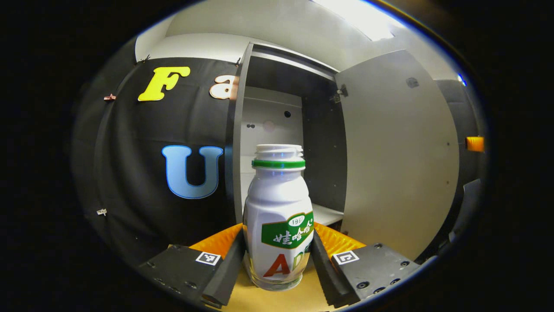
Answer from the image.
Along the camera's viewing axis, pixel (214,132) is 66.0cm out.
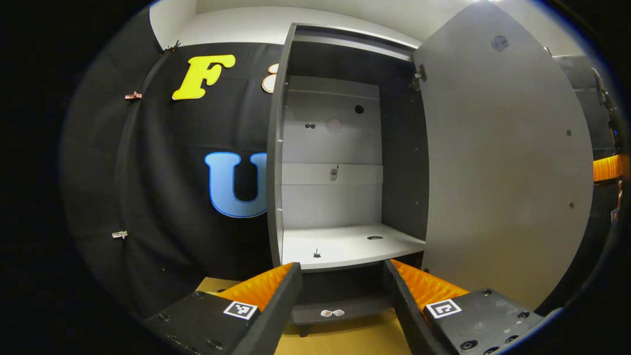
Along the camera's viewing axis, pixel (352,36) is 37.6cm out.
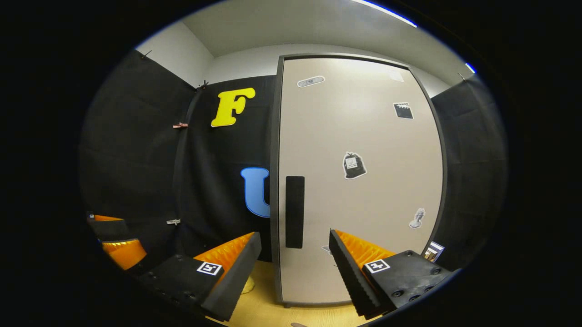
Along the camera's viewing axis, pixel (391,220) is 19.6cm out.
